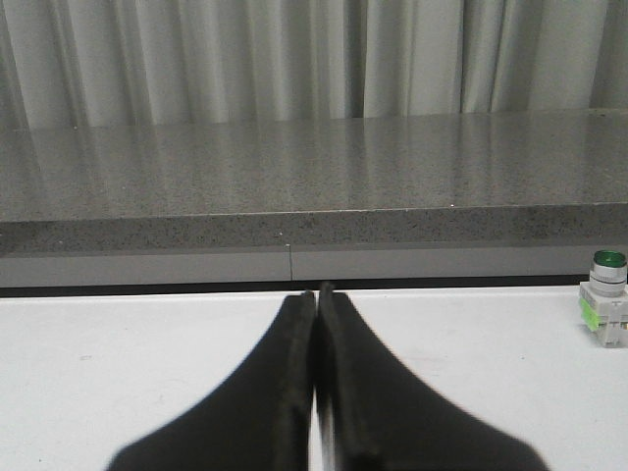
Is it more than 30 cm from the camera to pixel (471, 272)? Reply YES or NO.
YES
Pixel (528, 235) is how far from the camera, in cm? No need to be exact.
51
What depth would a depth sensor at the camera report for pixel (605, 196), in cm? No need to be exact.
51
